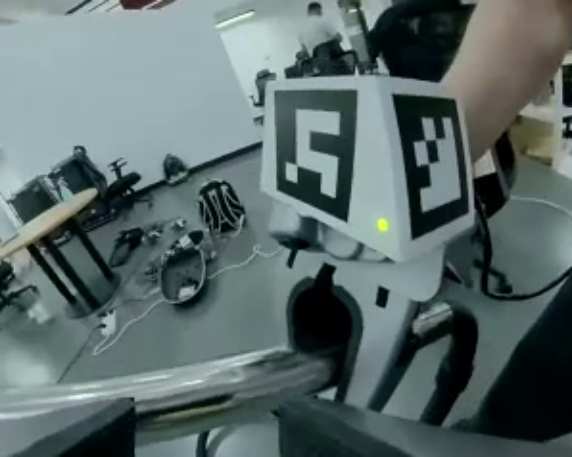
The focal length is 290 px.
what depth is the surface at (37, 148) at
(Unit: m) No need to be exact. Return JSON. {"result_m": 3.5}
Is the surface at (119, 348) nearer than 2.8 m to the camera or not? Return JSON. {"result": true}
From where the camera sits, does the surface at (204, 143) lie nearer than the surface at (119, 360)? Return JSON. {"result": false}
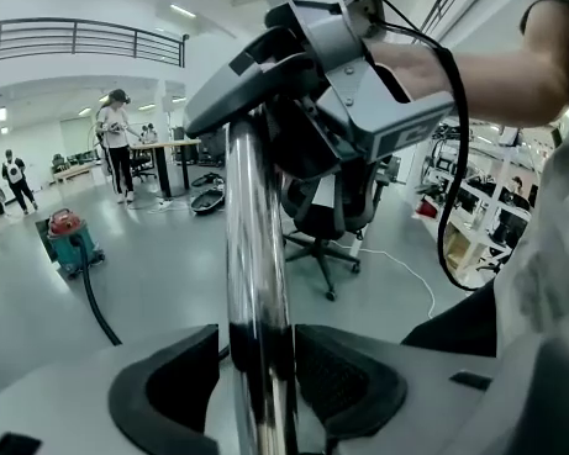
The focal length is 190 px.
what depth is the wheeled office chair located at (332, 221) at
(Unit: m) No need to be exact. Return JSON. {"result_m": 0.9}
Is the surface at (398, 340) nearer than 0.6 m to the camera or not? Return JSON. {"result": false}
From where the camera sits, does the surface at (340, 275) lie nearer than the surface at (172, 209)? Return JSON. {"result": true}
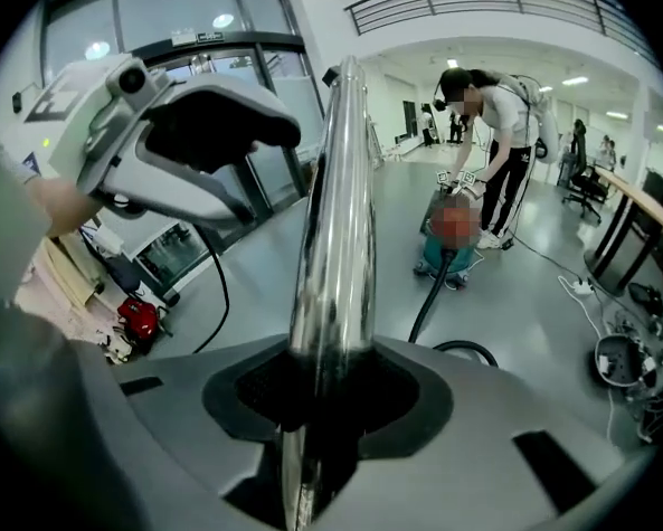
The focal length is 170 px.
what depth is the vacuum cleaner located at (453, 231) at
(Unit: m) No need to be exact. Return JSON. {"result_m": 0.8}
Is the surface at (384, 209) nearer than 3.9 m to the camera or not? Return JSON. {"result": true}
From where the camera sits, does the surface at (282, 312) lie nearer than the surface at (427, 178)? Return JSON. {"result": true}
